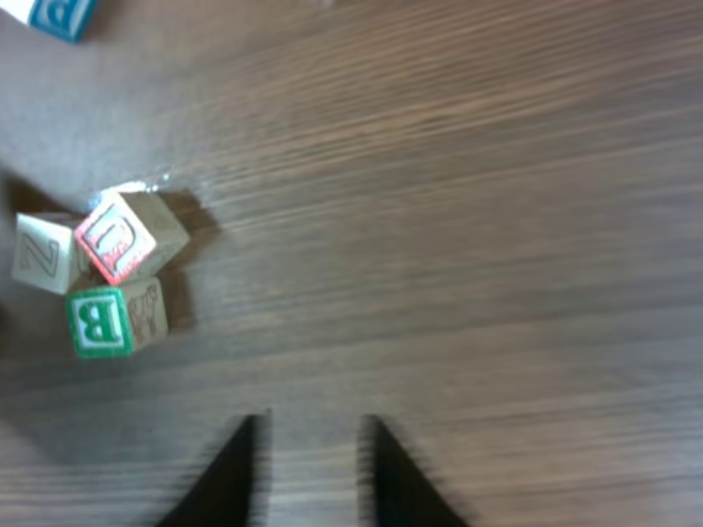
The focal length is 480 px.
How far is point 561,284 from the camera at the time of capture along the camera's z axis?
7.75 inches

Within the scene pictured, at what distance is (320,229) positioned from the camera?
207 mm

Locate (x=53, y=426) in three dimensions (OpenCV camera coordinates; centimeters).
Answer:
(-16.0, 8.8, 24.1)

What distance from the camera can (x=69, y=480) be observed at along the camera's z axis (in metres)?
0.24

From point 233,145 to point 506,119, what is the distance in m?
0.11

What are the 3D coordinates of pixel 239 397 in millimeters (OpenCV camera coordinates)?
(-54, 64, 223)

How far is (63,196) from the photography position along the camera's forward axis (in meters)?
0.22

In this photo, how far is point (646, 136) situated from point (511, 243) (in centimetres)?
6.1

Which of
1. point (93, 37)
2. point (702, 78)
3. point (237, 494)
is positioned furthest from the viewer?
point (93, 37)

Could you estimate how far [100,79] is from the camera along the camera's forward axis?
21.1cm

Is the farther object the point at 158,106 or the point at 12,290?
the point at 12,290

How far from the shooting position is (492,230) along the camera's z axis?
0.647ft

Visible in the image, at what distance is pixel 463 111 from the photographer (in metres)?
0.19

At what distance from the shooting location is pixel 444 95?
0.631ft

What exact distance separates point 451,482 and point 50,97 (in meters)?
0.26

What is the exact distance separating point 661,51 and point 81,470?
32.4cm

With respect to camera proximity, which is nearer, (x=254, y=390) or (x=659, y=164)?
(x=659, y=164)

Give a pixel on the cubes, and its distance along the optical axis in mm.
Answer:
(114, 240), 188 mm
